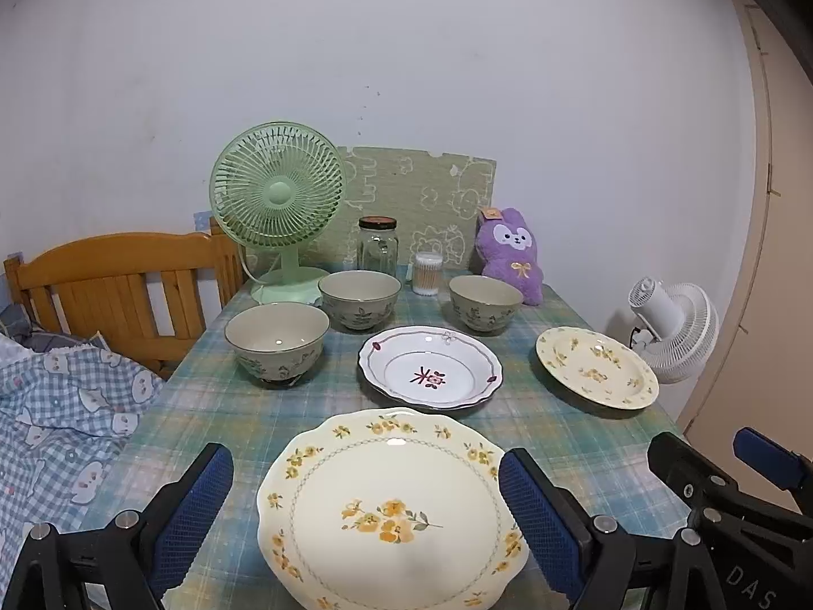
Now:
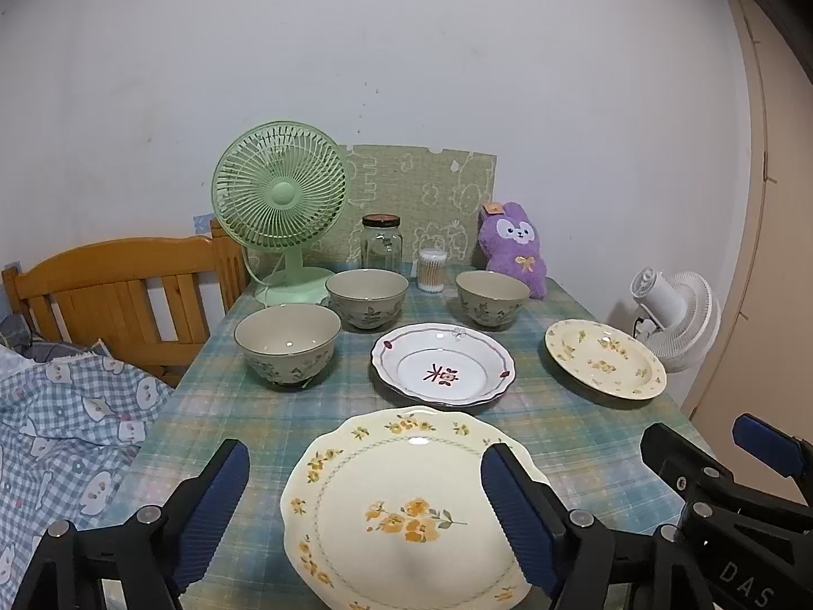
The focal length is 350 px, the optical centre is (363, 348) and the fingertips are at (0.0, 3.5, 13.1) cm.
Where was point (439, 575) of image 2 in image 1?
[411, 576]
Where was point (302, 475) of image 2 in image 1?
[280, 470]
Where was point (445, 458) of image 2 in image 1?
[425, 460]
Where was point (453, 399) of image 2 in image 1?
[438, 402]
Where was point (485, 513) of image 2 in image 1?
[464, 516]
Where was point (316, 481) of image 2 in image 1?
[294, 477]
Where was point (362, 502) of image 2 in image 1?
[339, 500]
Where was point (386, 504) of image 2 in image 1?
[362, 503]
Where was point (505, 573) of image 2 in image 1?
[477, 578]
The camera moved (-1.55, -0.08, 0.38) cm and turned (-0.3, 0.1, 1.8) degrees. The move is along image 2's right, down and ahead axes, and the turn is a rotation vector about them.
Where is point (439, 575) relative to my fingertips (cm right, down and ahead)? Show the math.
In image 1: (411, 576)
Lens distortion: too large to triangulate
Estimated depth ≈ 21.0 cm
Right of the camera ≈ 5.5 cm
Down from the camera ≈ 16.4 cm
Offset = (right, down, depth) - fingertips = (5.5, 16.4, 21.0) - (0.0, 3.5, 13.1) = (5.5, 12.9, 7.9) cm
Between the fingers? no
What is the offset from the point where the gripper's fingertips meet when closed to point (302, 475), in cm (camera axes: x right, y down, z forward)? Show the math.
In image 1: (280, 470)
Lens distortion: small
With the camera's turn undone = (280, 470) rotated by (0.3, -0.1, -1.8) degrees = (283, 471)
Parallax in x = 283 - 302 = -19 px
Pixels from centre = 283 - 363 = -80 px
Depth = (focal length · move right - pixels from centre · move ahead) / parallax = (350 · (-1.55) - (-80) · 0.38) / (-19) = (-542.5 - (-30.4)) / (-19) = -512.1 / (-19) = 27.0 cm
Right of the camera ≈ -5.0 cm
Down from the camera ≈ 10.3 cm
Offset = (right, down, depth) - fingertips = (-5.0, 10.3, 27.0) - (0.0, 3.5, 13.1) = (-5.0, 6.8, 13.9) cm
Between the fingers? no
